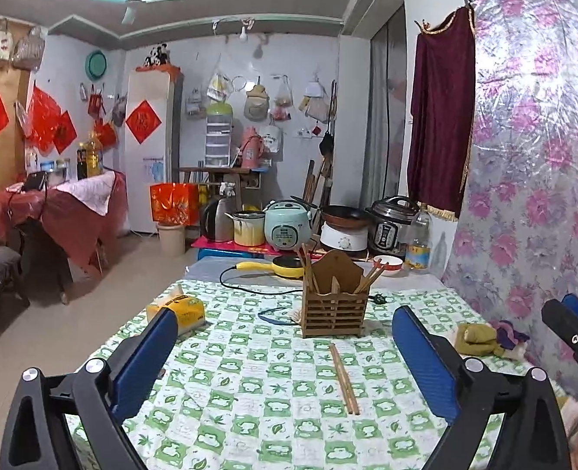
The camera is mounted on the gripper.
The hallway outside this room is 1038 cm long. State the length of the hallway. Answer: 1038 cm
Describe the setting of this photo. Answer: It is a lived-in home kitchen or dining area with a cloth-covered table in front and cooking appliances behind it.
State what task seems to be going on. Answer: The two grippers seem to be about to handle the chopsticks on the table, perhaps to put them in the wooden holder.
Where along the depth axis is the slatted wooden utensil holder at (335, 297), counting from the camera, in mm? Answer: 573 millimetres
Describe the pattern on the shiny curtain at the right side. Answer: It has pink and purple flowers on a silvery background.
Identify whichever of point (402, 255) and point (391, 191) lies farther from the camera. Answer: Point (391, 191)
